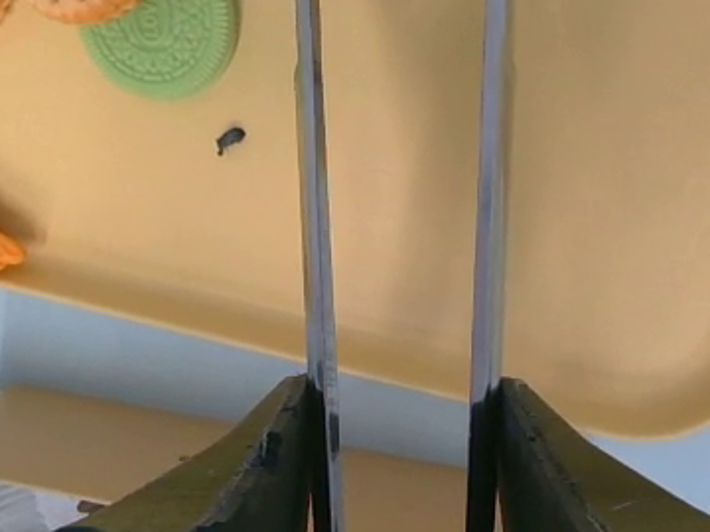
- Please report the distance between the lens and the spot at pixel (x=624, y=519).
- 8 cm
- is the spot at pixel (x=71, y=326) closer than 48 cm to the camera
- yes
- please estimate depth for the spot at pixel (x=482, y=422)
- 14 cm
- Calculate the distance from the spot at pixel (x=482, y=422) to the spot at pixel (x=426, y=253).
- 9 cm
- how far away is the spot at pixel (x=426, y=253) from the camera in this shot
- 22 cm
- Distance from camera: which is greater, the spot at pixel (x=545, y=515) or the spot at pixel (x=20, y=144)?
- the spot at pixel (x=20, y=144)
